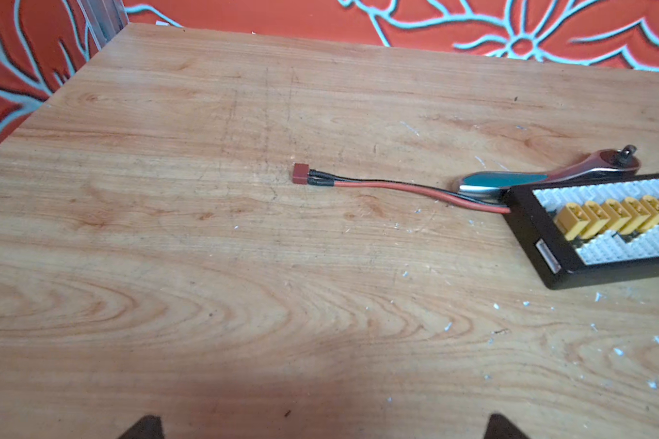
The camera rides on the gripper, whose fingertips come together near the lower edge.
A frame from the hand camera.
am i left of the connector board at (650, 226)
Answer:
Yes
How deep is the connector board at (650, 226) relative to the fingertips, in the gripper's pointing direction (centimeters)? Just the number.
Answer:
12.3
